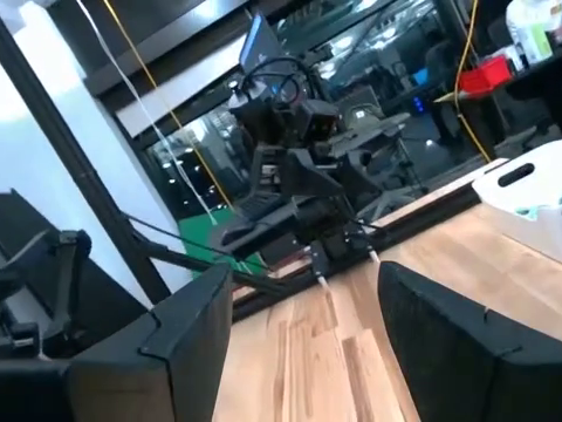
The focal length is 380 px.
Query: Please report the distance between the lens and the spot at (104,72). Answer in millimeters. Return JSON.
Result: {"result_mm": 3523}
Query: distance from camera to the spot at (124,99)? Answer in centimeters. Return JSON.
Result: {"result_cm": 362.1}
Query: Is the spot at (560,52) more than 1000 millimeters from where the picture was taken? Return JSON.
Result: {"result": true}
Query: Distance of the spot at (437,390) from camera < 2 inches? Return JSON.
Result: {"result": false}
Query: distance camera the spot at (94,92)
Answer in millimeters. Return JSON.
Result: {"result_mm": 3573}
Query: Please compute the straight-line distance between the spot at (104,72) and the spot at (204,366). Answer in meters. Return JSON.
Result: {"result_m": 4.047}
